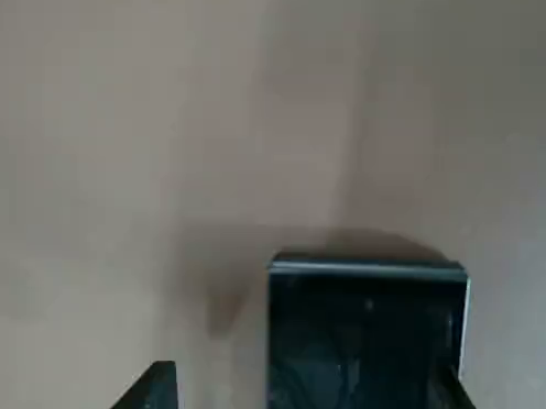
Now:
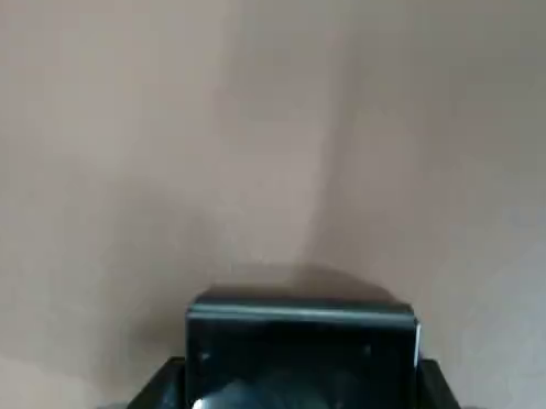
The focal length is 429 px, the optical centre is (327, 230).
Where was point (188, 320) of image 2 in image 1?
[270, 275]
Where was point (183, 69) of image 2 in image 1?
[256, 56]
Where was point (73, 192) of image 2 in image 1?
[158, 167]
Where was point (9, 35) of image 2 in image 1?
[104, 29]
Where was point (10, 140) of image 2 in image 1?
[104, 121]
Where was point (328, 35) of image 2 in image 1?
[386, 24]
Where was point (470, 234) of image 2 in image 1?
[511, 202]
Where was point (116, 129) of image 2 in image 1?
[197, 110]
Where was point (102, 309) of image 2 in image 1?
[184, 270]
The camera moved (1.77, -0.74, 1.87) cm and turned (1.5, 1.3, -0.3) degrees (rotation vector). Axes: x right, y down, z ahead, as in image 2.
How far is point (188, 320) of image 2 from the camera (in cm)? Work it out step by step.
Match in image 1: (270, 275)
Lens distortion: small
With the camera's turn undone = (270, 275) rotated by (-1.5, -1.3, 0.3) degrees = (260, 286)
Parallax in x = 260 - 188 = 72 px
Pixels from centre = 260 - 327 = -67 px
Depth = (focal length × move right - pixels from centre × move ahead) / parallax = (429 × 1.77 - (-67) × 1.87) / 72 = (759.33 - (-125.29)) / 72 = 884.62 / 72 = 12.3 cm
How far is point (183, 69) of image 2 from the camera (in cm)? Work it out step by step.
Match in image 1: (256, 56)
Lens distortion: small
With the camera's turn undone = (256, 56) rotated by (-1.5, -1.3, 0.3) degrees = (248, 68)
Parallax in x = 248 - 183 = 65 px
Pixels from centre = 248 - 327 = -79 px
Depth = (focal length × move right - pixels from centre × move ahead) / parallax = (429 × 1.77 - (-79) × 1.87) / 65 = (759.33 - (-147.73)) / 65 = 907.06 / 65 = 14.0 cm
